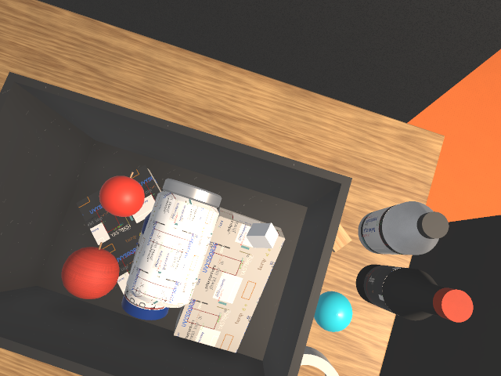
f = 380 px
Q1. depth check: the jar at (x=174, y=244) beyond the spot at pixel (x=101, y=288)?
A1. No

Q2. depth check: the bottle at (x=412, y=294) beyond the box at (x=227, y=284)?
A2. No

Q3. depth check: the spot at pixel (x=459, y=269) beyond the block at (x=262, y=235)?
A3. Yes

